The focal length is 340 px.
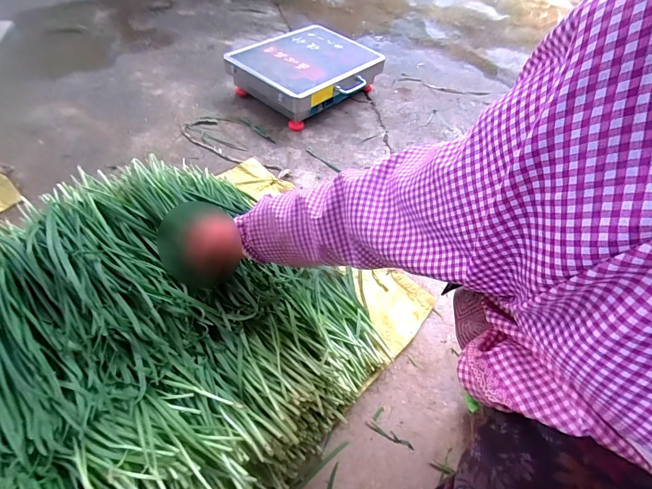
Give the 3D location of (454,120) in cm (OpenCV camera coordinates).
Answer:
(41.5, -40.0, 109.2)

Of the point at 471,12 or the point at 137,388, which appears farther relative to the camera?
the point at 471,12

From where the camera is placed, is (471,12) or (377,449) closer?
(377,449)

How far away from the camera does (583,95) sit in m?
0.13

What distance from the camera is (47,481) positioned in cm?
35.7

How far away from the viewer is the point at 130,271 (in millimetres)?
478

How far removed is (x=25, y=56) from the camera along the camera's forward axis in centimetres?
106.8

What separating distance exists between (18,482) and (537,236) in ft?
1.75

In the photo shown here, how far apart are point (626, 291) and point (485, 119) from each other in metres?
0.13

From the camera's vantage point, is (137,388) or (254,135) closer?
(137,388)

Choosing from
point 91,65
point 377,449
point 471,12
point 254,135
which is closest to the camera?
point 377,449

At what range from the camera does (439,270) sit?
0.920 feet

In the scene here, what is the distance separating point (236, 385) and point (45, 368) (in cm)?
24.3

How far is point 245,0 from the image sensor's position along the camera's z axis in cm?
138.8

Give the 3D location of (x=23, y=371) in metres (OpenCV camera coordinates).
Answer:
(-0.377, 0.158, 0.421)

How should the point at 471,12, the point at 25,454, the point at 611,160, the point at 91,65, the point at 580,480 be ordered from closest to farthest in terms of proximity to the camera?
the point at 611,160
the point at 580,480
the point at 25,454
the point at 91,65
the point at 471,12

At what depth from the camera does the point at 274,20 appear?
1.36 meters

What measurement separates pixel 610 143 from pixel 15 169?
1.07m

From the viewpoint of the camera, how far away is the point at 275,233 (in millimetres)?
430

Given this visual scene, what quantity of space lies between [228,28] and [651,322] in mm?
1499

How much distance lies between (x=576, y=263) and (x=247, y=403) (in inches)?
15.73

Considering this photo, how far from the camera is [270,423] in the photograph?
1.360 feet

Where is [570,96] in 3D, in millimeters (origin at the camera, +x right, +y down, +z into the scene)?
(100, -60, 138)
